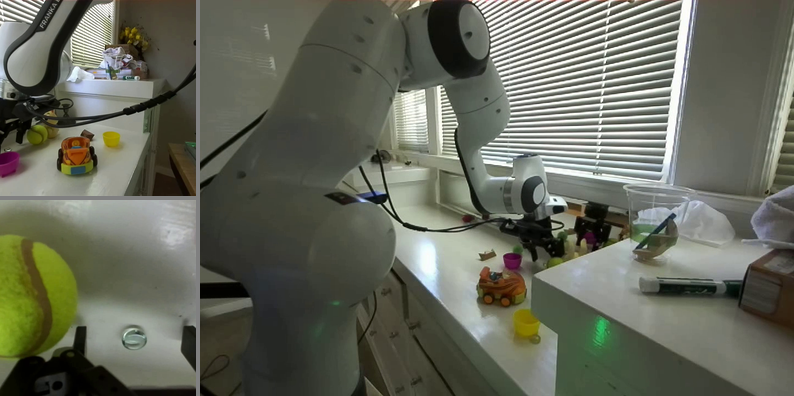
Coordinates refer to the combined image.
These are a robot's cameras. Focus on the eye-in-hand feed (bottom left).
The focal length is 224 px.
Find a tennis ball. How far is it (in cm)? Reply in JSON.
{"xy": [10, 297], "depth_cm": 9.2}
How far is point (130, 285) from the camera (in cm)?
14.9
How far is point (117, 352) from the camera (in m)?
0.185
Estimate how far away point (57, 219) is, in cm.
12.7
